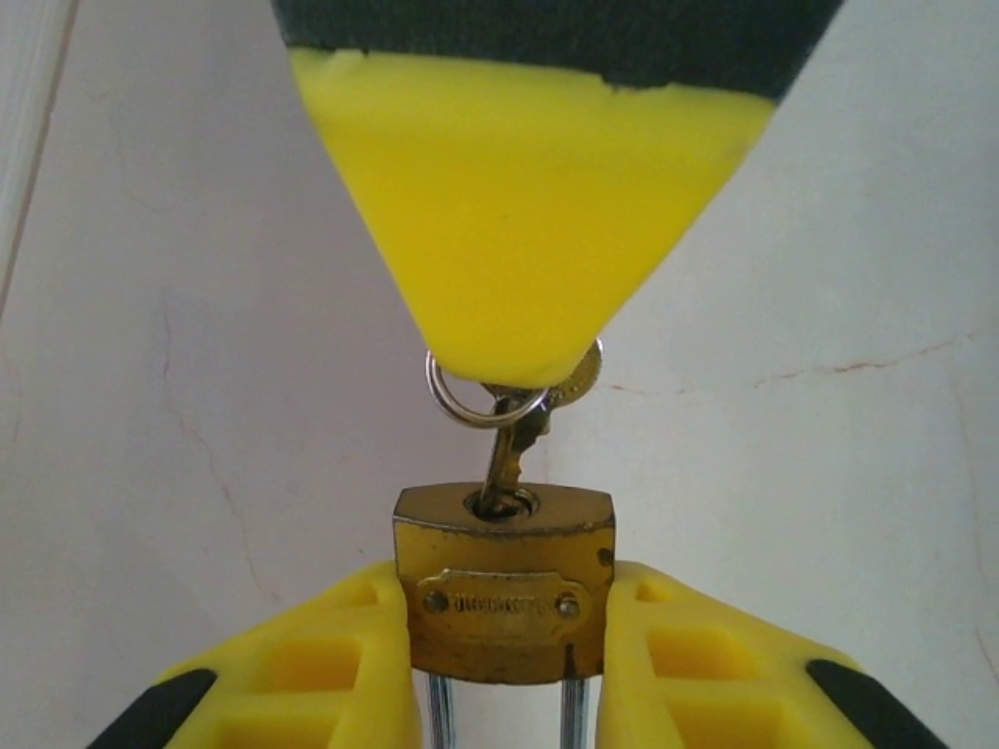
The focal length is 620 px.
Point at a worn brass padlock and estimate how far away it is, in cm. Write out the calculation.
Location: (504, 593)
Endpoints: (401, 584), (609, 584)
Apparent size = 609 − 401 = 208 px
Real size ≈ 2.8 cm
Distance from the camera = focal length × real size ÷ apparent size = 620 × 2.8 ÷ 208 = 8.3 cm
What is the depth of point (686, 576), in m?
0.201
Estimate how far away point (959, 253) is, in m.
0.181
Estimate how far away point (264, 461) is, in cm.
30.6
